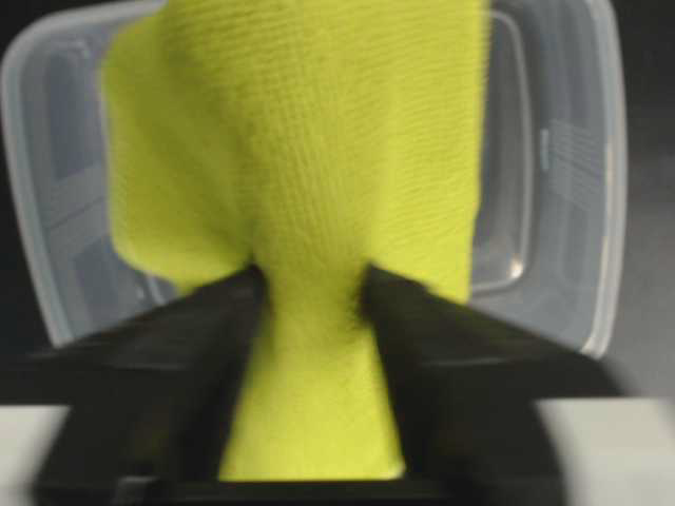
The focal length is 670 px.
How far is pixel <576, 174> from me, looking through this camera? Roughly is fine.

Roughly 0.27 m.

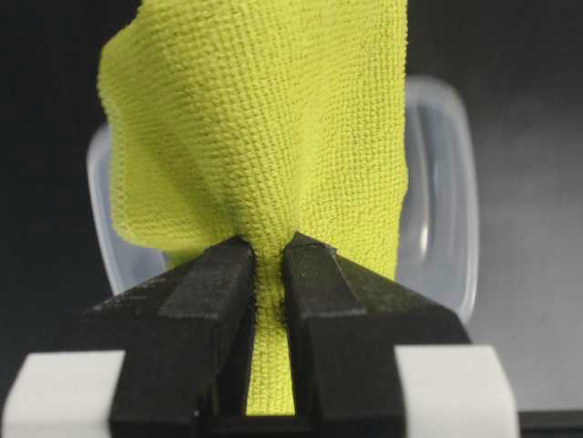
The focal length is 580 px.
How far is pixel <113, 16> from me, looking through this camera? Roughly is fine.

Roughly 0.34 m.

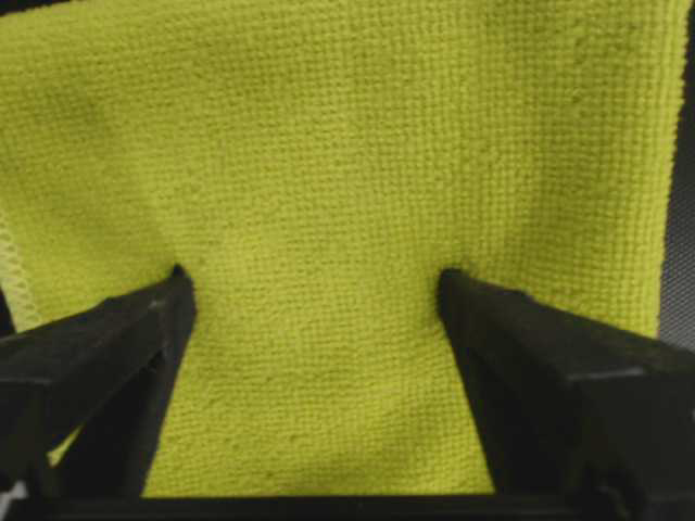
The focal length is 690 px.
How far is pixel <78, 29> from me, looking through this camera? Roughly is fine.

Roughly 0.14 m.

